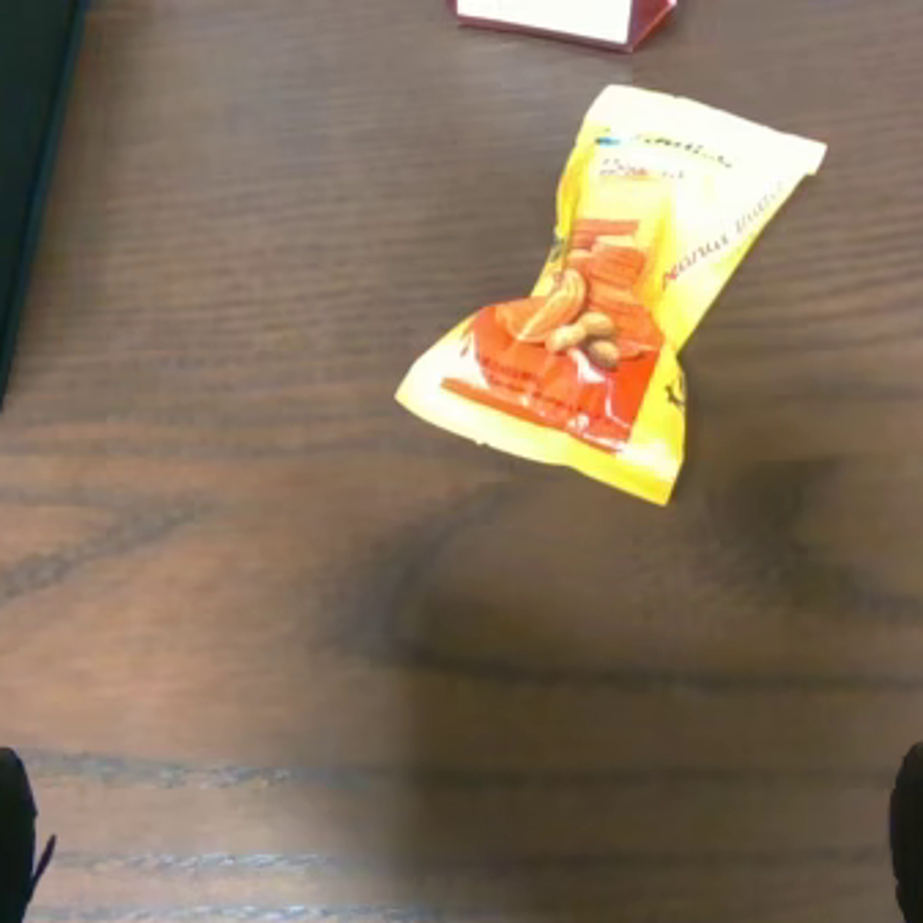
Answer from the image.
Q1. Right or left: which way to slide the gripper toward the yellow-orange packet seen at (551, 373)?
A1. right

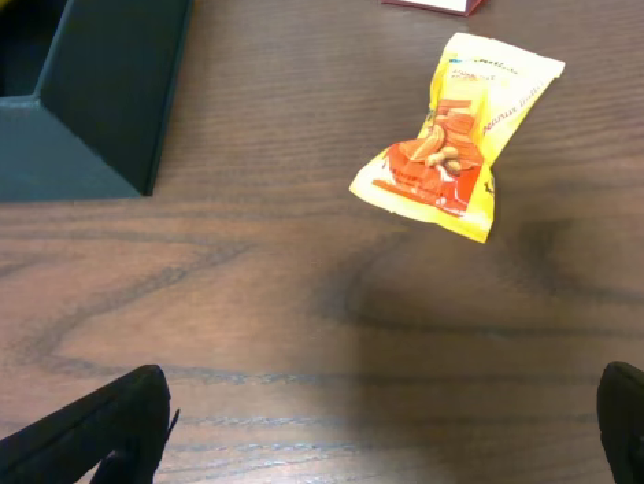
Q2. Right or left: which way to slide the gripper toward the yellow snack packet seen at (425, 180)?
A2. right

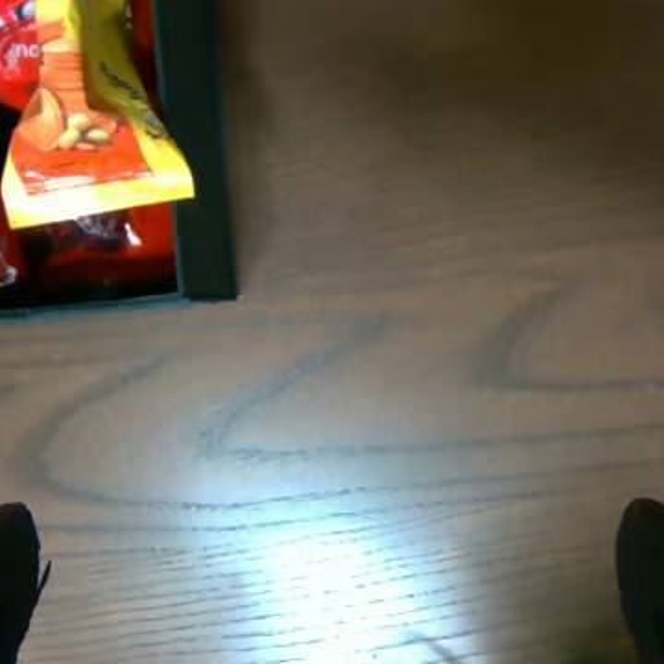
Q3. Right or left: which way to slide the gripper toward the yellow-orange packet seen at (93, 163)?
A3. left

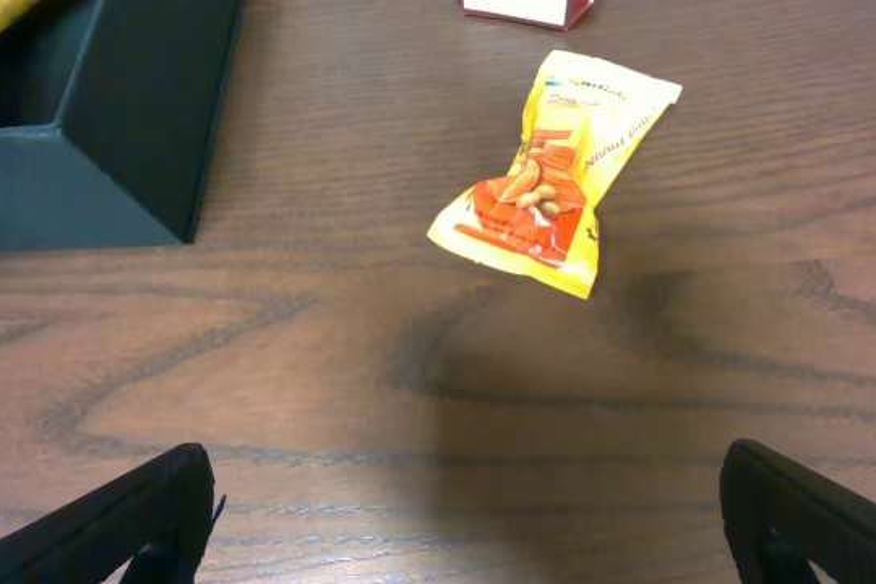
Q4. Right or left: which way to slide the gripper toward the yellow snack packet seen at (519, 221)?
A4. right

